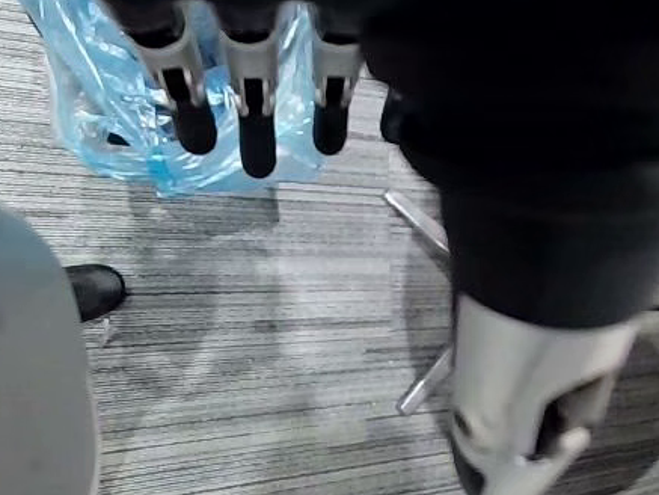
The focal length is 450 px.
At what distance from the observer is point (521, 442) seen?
0.217 feet

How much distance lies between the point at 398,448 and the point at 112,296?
44.3 cm

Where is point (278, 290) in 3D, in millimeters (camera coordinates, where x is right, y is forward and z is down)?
(-68, 601, 56)

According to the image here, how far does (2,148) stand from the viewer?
482 millimetres

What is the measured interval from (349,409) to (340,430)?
0.099 ft

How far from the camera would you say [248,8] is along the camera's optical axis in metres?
0.060

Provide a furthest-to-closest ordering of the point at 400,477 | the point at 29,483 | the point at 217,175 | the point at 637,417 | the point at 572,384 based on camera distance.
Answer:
the point at 637,417, the point at 400,477, the point at 217,175, the point at 29,483, the point at 572,384

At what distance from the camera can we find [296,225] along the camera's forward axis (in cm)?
62.0

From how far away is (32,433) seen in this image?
0.130 meters

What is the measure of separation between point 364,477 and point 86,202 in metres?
0.508

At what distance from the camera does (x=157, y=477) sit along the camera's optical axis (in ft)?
1.726

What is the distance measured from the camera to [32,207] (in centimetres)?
48.9

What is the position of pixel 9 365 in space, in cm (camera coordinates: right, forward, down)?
(-9.0, 12.4, 3.3)

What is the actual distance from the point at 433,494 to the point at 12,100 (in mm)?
750

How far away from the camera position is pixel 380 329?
0.660m

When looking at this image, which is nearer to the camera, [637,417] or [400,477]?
[400,477]

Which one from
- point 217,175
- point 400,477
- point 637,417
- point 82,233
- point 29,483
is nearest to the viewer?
point 29,483

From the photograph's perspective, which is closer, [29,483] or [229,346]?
[29,483]

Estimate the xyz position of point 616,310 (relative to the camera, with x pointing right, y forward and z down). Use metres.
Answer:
(0.031, 0.052, 0.007)

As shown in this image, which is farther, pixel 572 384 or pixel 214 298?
pixel 214 298

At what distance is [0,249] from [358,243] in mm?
543

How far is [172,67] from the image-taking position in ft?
0.412

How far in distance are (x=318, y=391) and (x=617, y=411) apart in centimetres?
56.2
